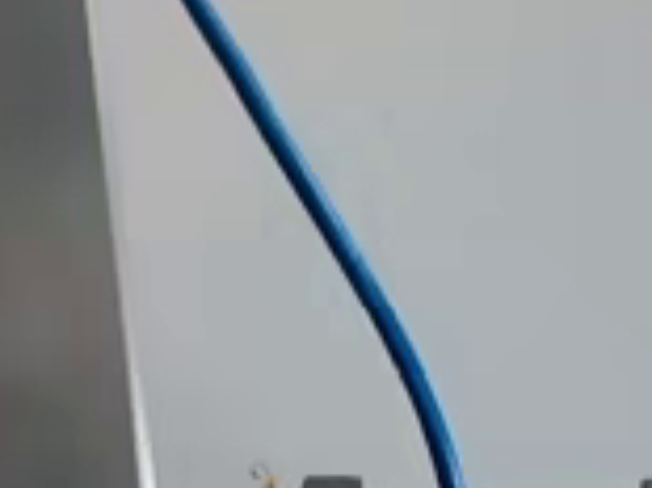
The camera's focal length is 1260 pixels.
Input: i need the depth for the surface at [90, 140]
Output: 14.1 inches.
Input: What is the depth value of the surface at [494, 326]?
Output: 15.0 inches.
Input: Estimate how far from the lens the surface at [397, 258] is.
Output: 14.9 inches.
